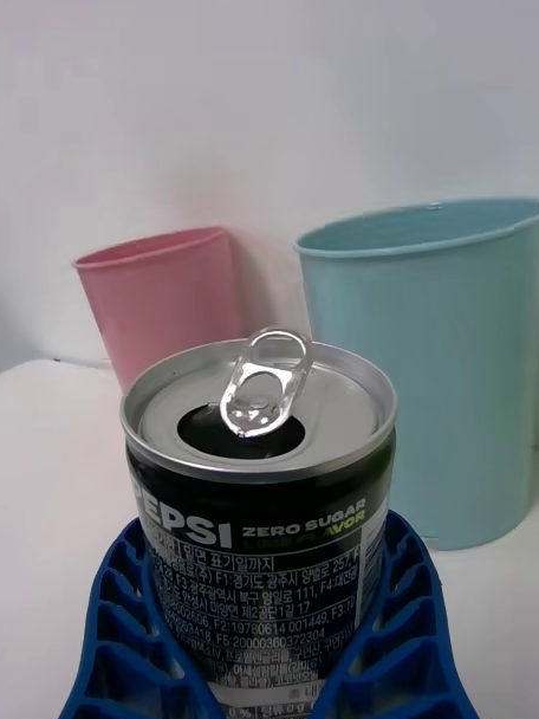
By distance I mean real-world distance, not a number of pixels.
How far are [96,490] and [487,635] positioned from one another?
0.378 meters

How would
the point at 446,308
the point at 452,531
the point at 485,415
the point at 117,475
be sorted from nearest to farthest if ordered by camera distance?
the point at 446,308 < the point at 485,415 < the point at 452,531 < the point at 117,475

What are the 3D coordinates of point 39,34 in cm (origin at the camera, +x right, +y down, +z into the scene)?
(-26.9, -38.0, 53.5)

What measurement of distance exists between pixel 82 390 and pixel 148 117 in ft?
1.425

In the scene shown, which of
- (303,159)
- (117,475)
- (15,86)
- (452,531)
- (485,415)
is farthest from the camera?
(15,86)

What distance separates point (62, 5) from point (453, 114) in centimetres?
44.3

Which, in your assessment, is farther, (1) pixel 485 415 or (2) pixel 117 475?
(2) pixel 117 475

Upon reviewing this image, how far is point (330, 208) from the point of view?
17.09 inches

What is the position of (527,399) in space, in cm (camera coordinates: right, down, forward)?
(17.0, 2.6, 30.6)

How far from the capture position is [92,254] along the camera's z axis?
20.41 inches

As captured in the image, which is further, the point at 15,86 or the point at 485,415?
the point at 15,86

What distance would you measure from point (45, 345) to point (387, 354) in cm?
78.0

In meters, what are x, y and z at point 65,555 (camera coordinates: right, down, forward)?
(-0.179, 0.172, 0.403)

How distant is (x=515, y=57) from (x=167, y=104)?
0.328 metres

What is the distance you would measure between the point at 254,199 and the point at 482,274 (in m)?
0.286

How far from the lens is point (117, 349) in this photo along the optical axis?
472 mm

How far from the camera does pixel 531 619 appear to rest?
27.7 cm

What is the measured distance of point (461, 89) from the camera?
33.5 cm

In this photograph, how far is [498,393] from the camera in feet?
0.939

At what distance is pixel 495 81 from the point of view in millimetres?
322

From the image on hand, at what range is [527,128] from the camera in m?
0.324

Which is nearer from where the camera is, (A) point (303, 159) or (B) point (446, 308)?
(B) point (446, 308)

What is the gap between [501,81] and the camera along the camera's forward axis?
320 millimetres
